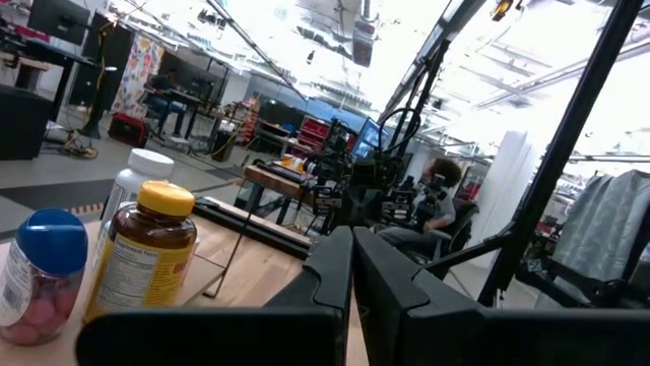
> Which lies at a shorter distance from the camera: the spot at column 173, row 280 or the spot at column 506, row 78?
the spot at column 173, row 280
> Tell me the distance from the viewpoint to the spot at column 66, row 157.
3.34 meters
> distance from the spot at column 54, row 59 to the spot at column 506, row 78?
5.30 meters
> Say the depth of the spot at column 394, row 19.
4.07 meters
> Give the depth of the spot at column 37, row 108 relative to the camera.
2.85 meters
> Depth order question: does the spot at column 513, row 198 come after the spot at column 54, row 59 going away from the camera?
yes
